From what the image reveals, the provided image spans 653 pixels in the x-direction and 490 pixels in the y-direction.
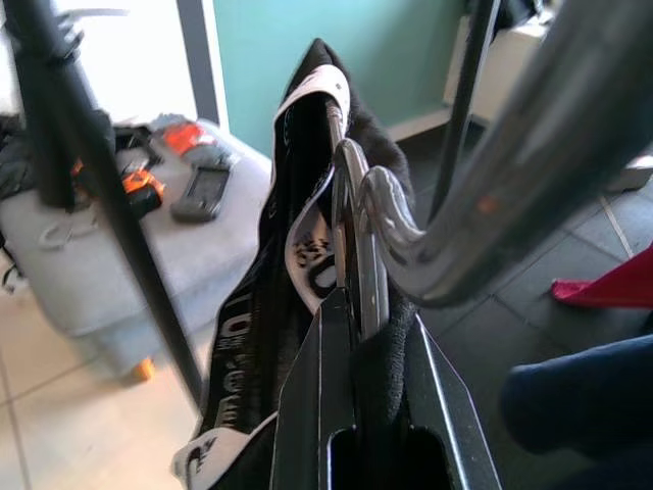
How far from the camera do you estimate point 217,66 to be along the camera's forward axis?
1.094 meters

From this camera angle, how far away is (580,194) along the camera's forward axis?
0.055 meters

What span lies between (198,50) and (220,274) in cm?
62.4

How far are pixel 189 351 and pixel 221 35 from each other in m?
1.021

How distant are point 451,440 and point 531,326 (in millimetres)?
1078

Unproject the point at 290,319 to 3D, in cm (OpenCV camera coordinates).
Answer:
(-1.3, 2.8, 14.5)

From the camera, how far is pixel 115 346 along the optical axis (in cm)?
70.1

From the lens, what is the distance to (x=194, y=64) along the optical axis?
1.052 meters

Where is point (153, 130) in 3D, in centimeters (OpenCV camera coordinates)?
(-41.1, -26.2, 97.7)

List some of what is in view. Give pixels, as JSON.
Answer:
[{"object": "metal hanger", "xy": [356, 215]}]

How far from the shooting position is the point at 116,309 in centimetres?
64.2

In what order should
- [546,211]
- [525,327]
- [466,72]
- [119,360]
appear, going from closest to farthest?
[546,211], [466,72], [119,360], [525,327]

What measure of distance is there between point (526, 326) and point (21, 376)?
1161 millimetres

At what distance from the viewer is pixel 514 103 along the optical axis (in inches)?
2.46

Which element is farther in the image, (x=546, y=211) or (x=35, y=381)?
(x=35, y=381)

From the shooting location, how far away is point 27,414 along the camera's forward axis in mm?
830

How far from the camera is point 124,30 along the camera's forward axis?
905mm

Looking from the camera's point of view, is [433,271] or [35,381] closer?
[433,271]
